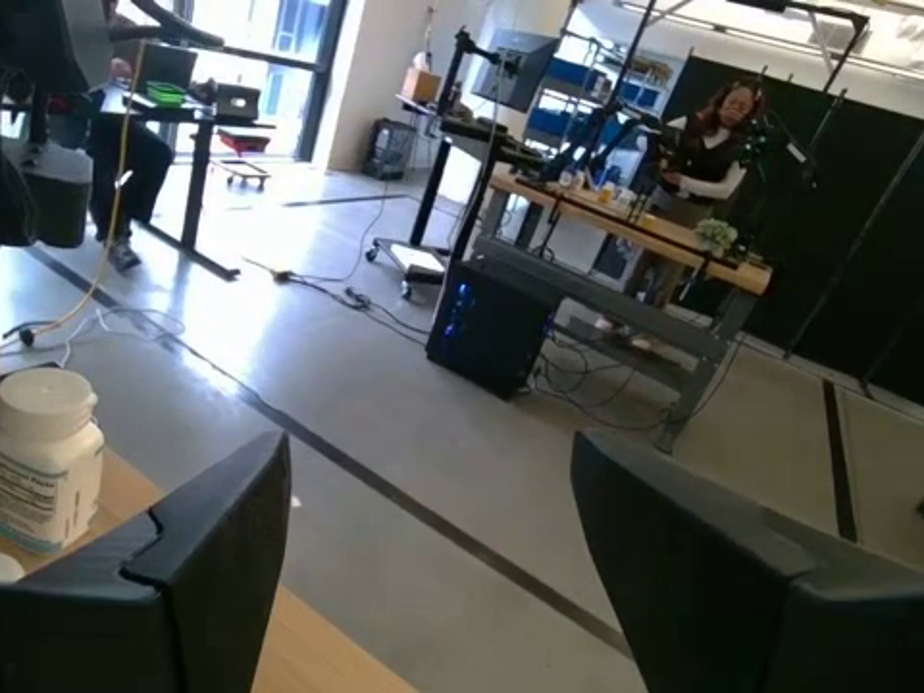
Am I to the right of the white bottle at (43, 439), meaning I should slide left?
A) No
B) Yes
B) Yes
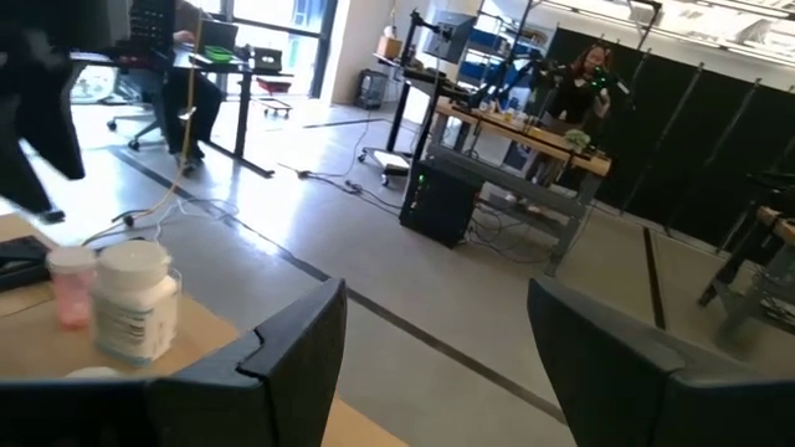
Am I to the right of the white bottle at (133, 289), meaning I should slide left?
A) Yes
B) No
A) Yes
